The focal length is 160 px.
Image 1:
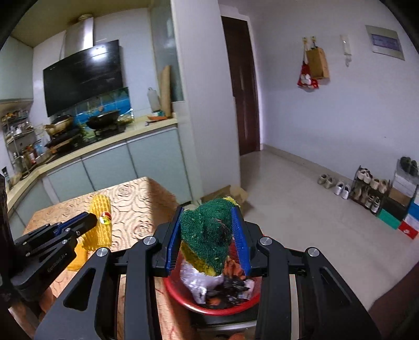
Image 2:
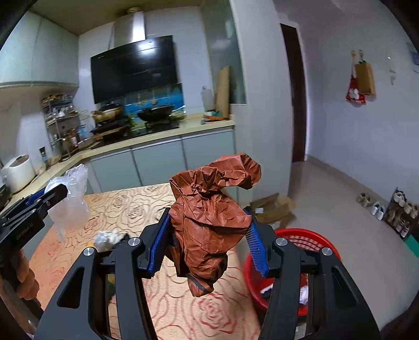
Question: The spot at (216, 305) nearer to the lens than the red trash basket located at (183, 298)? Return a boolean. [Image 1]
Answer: false

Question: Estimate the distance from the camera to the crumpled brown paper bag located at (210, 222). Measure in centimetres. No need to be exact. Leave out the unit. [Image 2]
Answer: 9

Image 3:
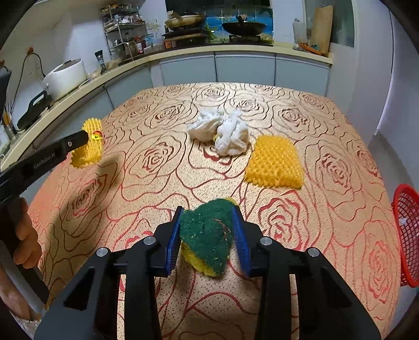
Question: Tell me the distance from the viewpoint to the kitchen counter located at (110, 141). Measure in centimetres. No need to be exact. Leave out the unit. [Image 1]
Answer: 94

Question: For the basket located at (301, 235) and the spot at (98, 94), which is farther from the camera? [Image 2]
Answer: spot at (98, 94)

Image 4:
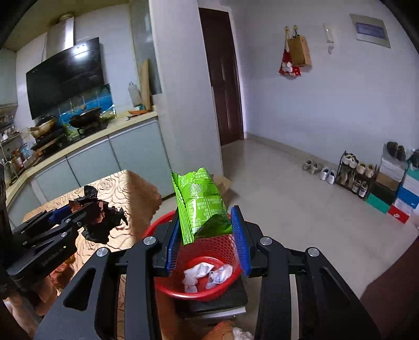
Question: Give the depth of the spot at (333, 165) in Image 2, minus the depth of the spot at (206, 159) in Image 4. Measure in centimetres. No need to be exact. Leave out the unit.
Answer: 50

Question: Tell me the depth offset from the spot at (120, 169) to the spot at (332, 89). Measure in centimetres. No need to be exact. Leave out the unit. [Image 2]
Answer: 25

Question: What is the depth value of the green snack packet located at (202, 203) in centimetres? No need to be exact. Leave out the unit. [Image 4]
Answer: 10

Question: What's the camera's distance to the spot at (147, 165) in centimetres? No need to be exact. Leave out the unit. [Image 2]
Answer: 110

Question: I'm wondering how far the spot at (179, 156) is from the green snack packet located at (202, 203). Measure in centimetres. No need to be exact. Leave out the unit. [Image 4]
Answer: 93

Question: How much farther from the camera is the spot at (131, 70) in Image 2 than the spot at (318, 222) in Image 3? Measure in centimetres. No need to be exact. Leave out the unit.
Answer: 101

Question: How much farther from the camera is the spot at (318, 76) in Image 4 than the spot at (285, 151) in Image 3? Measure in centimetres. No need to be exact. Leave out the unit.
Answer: 93

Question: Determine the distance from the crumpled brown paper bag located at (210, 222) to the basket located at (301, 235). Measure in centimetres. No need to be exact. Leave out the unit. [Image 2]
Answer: 32

